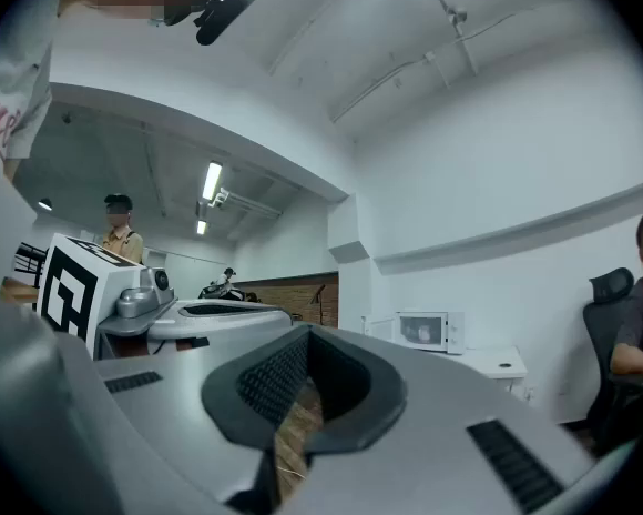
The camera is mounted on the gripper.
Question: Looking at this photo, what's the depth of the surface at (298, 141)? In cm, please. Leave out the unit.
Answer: 134

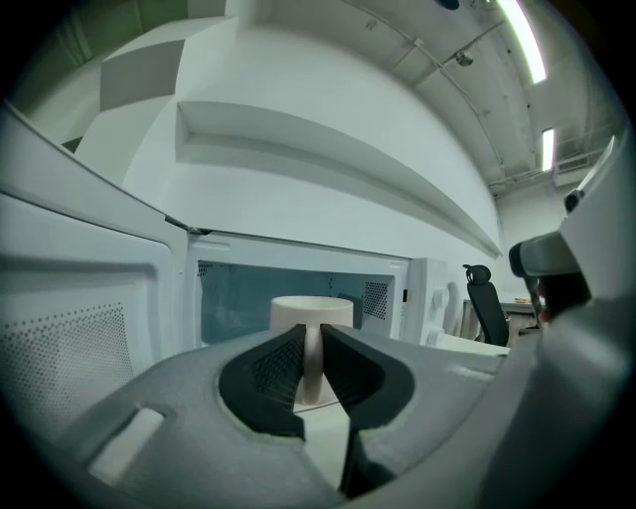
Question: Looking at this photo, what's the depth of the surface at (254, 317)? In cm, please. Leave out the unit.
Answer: 38

